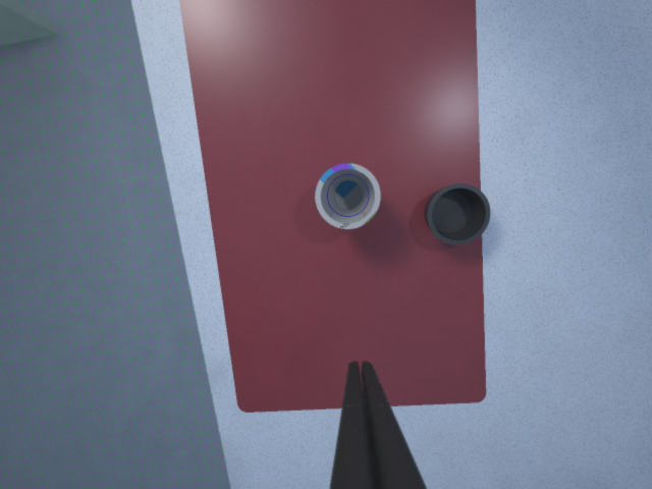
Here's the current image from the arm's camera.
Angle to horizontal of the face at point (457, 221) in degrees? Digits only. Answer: 0
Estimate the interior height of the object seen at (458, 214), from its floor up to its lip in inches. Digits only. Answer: 1.2
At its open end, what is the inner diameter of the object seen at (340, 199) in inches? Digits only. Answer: 1.8
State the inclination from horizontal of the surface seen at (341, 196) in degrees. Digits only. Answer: 1
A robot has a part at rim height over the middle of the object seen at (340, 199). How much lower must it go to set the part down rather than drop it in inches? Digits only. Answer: 2.3
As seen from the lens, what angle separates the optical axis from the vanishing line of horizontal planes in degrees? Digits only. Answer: 80
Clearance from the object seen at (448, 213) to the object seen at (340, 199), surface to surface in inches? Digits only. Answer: 1.9
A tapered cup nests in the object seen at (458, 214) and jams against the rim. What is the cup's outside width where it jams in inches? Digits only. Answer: 1.9
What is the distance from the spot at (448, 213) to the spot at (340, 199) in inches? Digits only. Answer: 4.2
